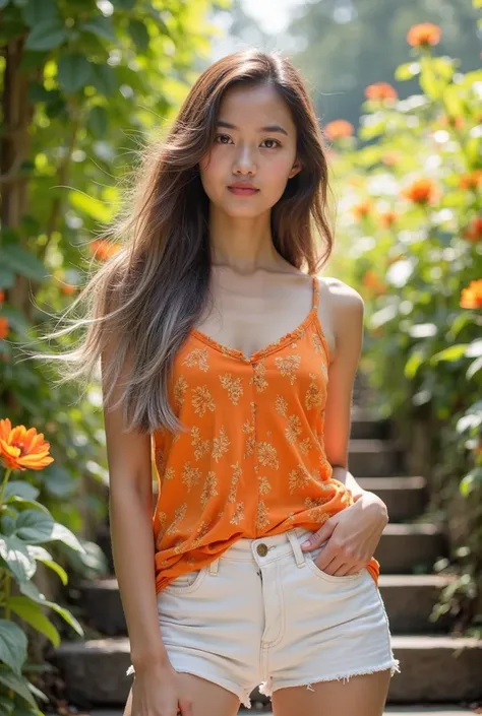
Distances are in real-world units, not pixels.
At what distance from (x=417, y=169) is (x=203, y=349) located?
12.9 ft

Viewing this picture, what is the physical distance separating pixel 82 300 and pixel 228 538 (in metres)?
0.59

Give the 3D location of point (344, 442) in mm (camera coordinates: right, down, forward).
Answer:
(206, 169, 2240)

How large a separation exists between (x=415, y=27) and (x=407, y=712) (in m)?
2.86

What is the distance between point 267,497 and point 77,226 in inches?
84.2

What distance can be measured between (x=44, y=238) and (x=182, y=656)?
6.94 feet

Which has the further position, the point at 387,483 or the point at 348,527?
the point at 387,483

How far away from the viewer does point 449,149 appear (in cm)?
466

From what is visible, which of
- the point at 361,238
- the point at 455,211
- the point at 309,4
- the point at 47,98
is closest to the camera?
the point at 47,98

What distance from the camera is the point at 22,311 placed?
11.3 ft

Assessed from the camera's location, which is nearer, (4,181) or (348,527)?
(348,527)

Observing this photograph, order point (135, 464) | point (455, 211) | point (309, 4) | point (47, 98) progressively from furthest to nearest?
point (309, 4) > point (455, 211) > point (47, 98) > point (135, 464)

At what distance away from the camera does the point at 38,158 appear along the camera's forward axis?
394 cm

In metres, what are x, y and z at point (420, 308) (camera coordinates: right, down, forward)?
(0.78, -0.22, 4.87)

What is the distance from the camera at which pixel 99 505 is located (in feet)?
13.0

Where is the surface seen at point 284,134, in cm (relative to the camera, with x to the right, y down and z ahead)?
(8, -41, 206)

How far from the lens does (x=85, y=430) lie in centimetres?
390

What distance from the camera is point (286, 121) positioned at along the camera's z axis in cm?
207

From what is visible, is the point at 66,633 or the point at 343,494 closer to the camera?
the point at 343,494

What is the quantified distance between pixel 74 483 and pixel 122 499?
1361 millimetres

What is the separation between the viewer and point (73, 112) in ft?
10.8

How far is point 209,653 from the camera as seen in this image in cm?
184

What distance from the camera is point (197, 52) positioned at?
4.47 m
